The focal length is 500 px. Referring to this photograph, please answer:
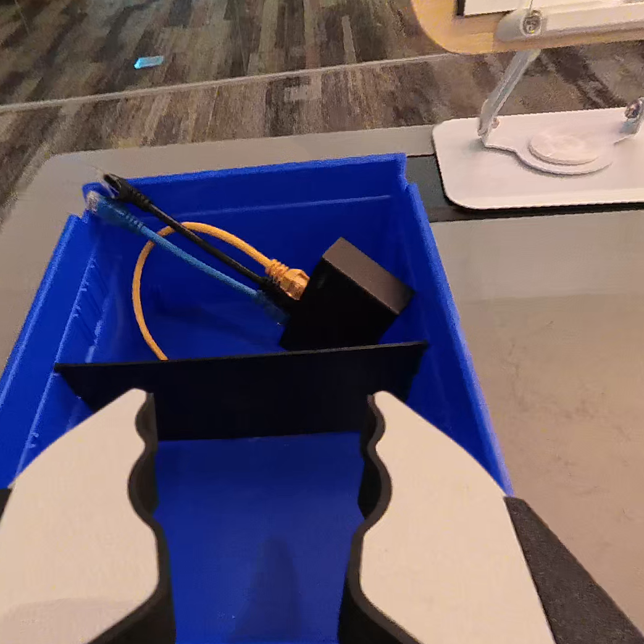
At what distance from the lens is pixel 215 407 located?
284 mm

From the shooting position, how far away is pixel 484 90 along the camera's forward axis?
247.6cm

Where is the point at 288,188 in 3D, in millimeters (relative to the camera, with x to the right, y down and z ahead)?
(-26, -81, 356)

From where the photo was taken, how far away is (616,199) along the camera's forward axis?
0.485 meters

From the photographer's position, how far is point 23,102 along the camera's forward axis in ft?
9.170

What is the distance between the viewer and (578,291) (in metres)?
0.409

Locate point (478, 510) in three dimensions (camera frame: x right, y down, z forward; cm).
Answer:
(2.7, 3.5, 8.7)

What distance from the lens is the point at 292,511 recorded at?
0.887 ft

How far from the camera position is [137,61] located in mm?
3094

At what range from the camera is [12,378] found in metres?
0.218

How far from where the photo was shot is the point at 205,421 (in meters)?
0.294
